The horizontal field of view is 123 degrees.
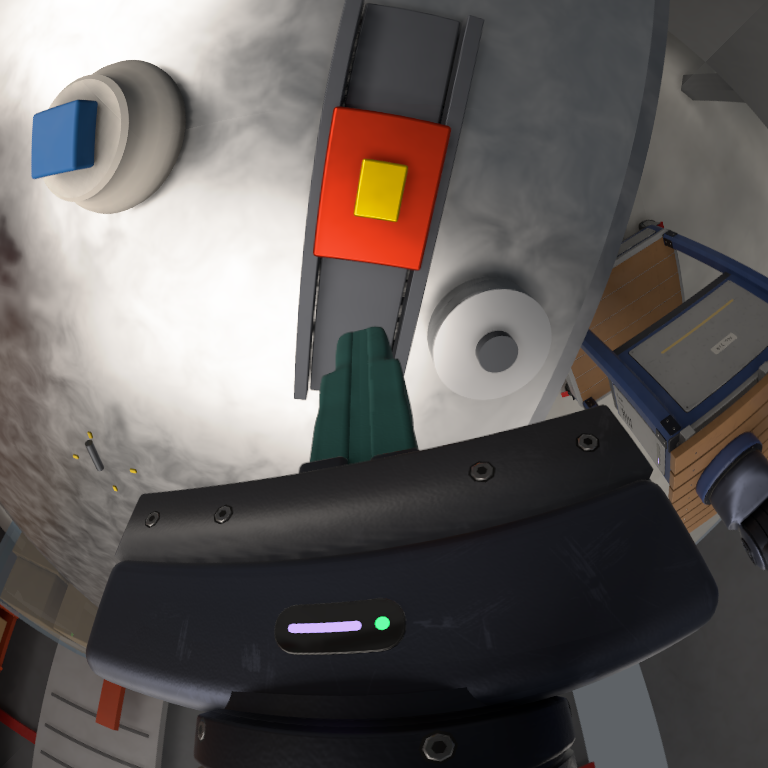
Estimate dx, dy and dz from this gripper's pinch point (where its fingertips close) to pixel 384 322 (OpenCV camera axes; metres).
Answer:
(0.008, -0.038, 0.149)

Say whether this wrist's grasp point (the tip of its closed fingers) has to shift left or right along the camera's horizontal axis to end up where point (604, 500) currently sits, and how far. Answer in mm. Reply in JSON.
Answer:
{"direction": "right", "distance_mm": 42}

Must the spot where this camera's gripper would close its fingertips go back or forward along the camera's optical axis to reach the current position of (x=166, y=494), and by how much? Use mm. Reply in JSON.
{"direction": "back", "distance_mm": 81}

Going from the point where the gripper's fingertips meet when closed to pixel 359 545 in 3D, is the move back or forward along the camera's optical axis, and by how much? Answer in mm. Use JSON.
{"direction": "back", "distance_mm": 99}

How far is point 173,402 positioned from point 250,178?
25.1cm

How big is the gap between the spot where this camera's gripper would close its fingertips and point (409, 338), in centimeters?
14.6

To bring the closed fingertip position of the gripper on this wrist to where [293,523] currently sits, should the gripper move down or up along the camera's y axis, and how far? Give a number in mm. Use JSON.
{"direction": "down", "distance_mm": 39}

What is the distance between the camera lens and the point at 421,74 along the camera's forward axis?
186mm

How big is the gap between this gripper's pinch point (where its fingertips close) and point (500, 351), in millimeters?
172

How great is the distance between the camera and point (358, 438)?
9.3 cm

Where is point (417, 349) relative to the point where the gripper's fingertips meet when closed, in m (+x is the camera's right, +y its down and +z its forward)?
(0.039, -0.017, 0.179)

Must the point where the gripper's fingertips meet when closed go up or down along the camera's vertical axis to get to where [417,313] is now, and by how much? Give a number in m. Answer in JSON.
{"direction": "up", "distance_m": 0.041}

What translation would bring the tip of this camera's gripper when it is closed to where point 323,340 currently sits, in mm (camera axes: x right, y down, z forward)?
(-45, -23, 155)

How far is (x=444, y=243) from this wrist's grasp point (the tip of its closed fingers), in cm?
16.9

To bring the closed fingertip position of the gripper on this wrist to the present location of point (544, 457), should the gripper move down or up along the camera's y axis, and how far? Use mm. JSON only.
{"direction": "down", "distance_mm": 28}

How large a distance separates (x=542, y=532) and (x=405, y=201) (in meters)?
0.229

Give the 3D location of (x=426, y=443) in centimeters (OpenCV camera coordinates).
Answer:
(4.8, 6.8, 40.2)

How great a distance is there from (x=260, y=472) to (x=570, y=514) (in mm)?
422

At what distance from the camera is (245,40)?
0.542 feet

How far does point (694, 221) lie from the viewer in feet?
3.273
